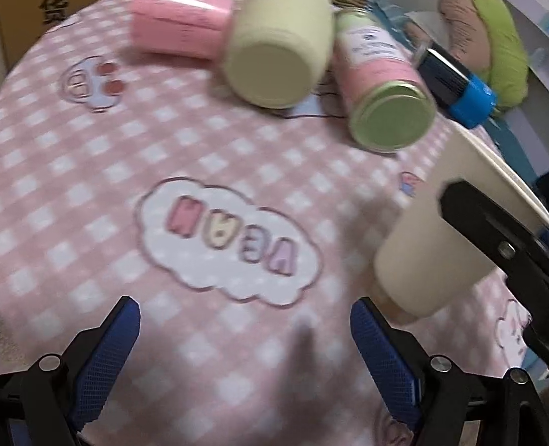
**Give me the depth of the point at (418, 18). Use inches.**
49.9

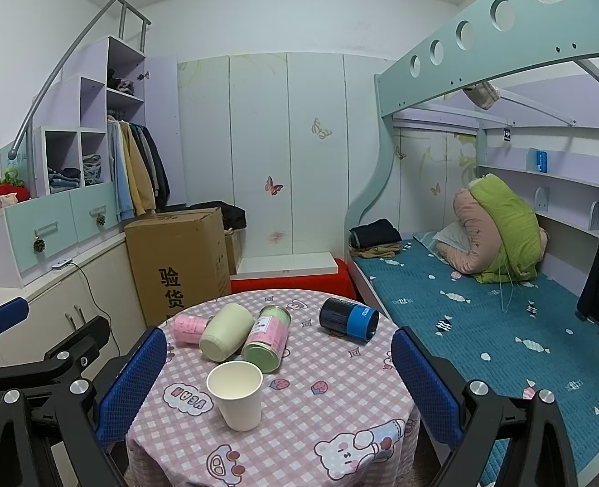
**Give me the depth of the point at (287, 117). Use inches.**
70.6

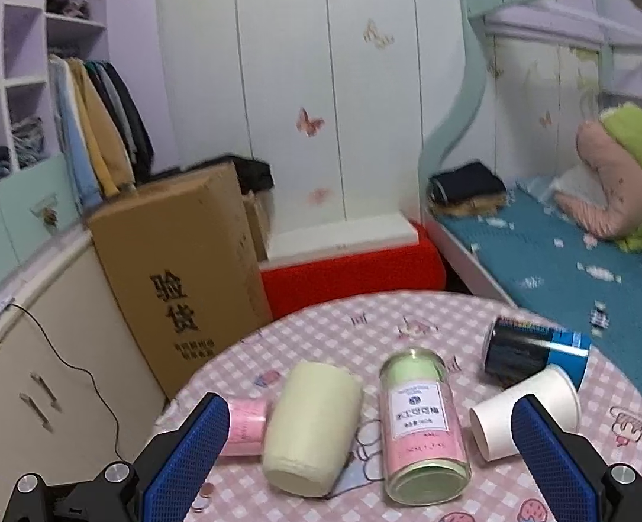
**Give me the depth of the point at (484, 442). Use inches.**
10.1

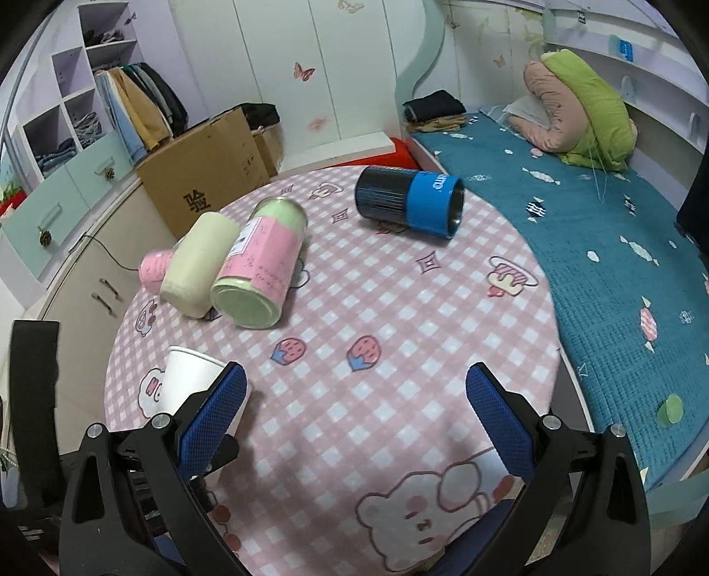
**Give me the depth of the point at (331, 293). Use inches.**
10.6

